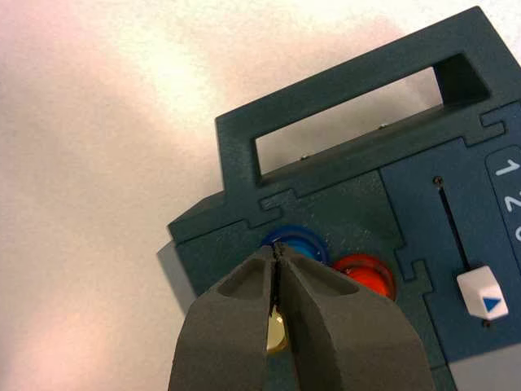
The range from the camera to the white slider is 14 centimeters.
